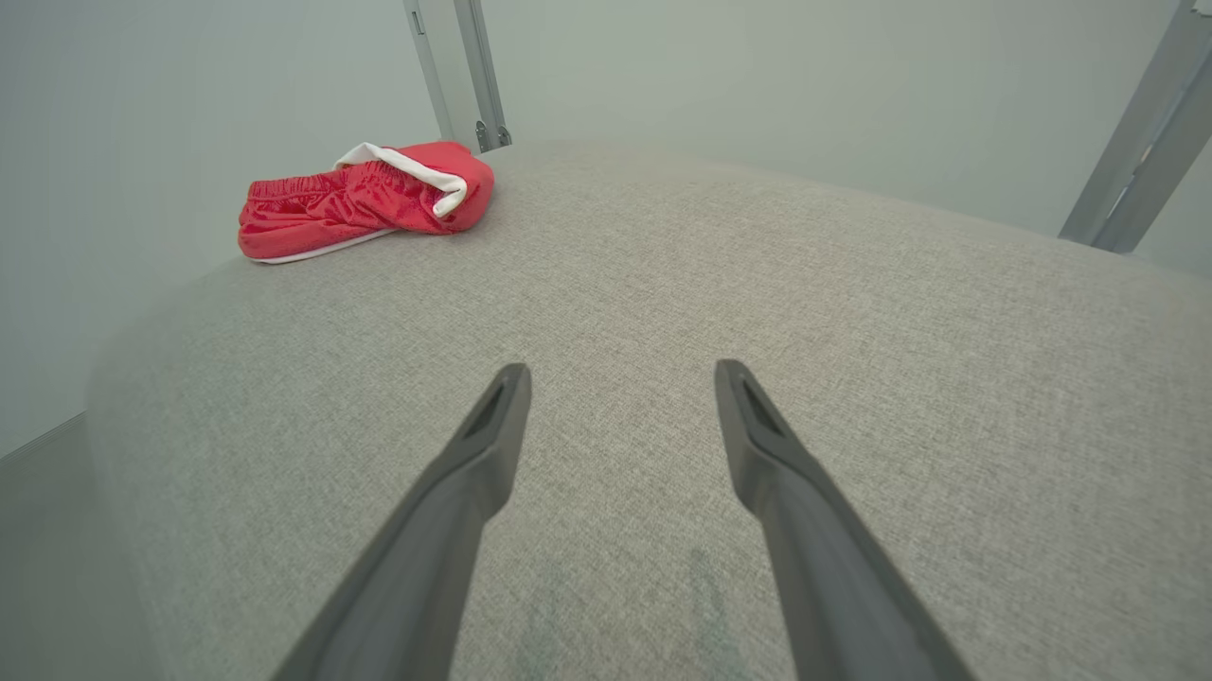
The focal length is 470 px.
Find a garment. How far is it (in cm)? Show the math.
Pixel: (414, 187)
Edge pixels: (355, 147), (371, 239)
Apparent size = sqrt((371 - 355)^2 + (239 - 147)^2) = 93 px
True size: about 7.4 cm
Distance from the camera = focal length * true size / apparent size = 470 * 7.4 / 93 = 37.4 cm
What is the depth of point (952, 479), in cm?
15.9
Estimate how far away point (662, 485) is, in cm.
17.2
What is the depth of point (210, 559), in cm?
18.8
